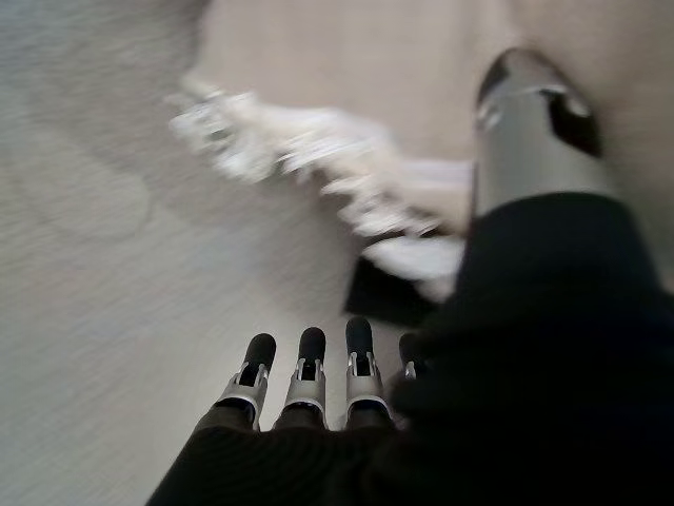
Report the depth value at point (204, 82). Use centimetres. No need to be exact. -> I'd estimate 24 cm.
